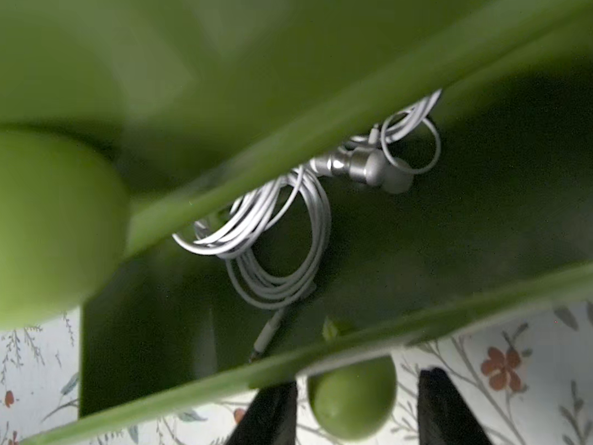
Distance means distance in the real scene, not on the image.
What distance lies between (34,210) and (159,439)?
19.0 centimetres

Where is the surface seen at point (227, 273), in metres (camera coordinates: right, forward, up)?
(-0.026, 0.161, -0.018)

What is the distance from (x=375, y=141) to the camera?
0.400 ft

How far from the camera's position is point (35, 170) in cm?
4.8

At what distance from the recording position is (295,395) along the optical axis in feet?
0.301

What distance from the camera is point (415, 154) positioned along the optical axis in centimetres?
12.4

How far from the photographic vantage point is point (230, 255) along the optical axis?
0.156m

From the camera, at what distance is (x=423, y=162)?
0.122m

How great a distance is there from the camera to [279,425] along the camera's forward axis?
0.081m

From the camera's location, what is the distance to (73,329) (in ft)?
0.871

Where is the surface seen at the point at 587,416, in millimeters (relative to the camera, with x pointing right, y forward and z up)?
(85, 102, -53)

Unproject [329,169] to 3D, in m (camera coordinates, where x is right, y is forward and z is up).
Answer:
(0.012, 0.131, 0.018)

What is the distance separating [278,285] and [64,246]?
3.89 inches

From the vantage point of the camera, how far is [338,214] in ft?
0.453

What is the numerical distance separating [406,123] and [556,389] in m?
0.090
